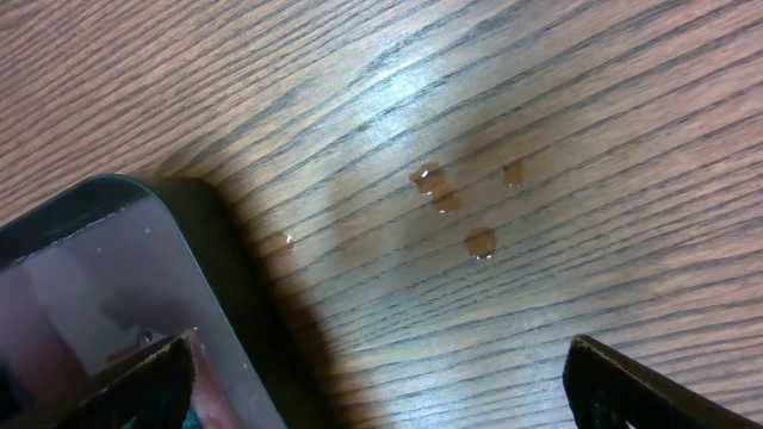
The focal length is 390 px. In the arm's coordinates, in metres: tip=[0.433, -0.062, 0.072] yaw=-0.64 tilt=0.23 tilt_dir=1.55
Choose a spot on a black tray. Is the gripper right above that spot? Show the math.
Black tray: at (107, 257)
Where the gripper would land: (402, 252)
Offset right in the picture ≈ -0.145 m
Offset up in the picture ≈ -0.012 m
Picture right, in the arm's axes = (cos(yaw), sin(yaw)) = (cos(-0.64), sin(-0.64)) = (0.802, -0.597)
Picture up, in the arm's axes = (-sin(yaw), cos(yaw)) = (0.597, 0.802)
Move = offset right * picture right + offset up * picture up = -0.145 * (0.802, -0.597) + (-0.012) * (0.597, 0.802) = (-0.123, 0.077) m
Target = tip + move = (0.433, -0.062) + (-0.123, 0.077) = (0.310, 0.015) m
Length of the move = sqrt((-0.123)^2 + 0.077^2) = 0.145 m
Lined up (within 0.02 m)? 0.145 >= 0.02, so no
